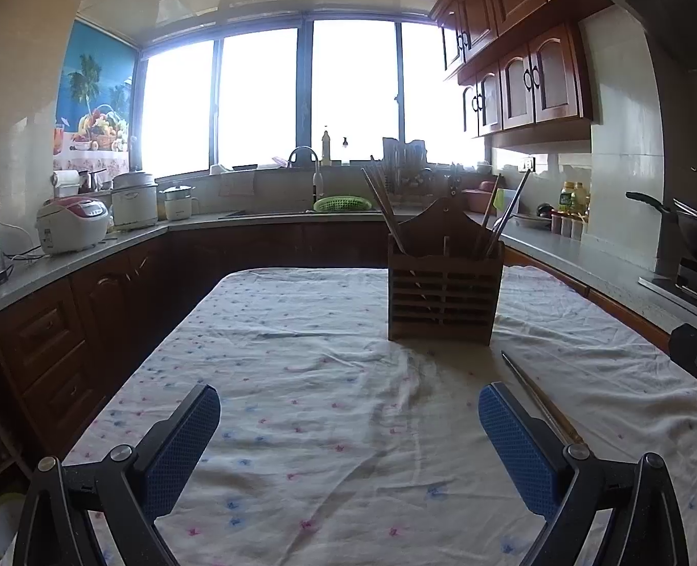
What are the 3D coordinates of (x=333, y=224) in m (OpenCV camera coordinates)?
(-0.062, -0.240, 1.314)

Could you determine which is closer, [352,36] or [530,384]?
[530,384]

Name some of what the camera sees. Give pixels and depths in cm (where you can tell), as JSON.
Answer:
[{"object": "white cloth", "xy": [304, 405], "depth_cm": 23.1}, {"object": "rice cooker", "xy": [71, 223]}, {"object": "slatted wooden utensil holder", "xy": [443, 292], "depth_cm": 32.1}]

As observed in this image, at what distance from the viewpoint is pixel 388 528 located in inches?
5.03

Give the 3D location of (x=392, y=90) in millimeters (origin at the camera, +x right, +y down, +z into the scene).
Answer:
(292, -1279, 1853)

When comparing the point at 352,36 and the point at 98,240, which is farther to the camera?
the point at 352,36

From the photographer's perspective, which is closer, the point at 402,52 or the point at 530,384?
the point at 530,384

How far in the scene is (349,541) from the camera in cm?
12.1

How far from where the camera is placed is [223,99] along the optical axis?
1.770 metres

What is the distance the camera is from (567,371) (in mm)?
252

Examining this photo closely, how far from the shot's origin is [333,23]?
5.502ft

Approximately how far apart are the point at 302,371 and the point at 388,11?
242.8cm

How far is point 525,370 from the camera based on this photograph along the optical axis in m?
0.264

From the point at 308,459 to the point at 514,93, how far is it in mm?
1608

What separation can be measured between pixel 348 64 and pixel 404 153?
0.795 meters

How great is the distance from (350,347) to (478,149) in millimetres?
2034

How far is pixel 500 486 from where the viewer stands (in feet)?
0.475

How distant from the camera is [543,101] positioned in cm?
95.3
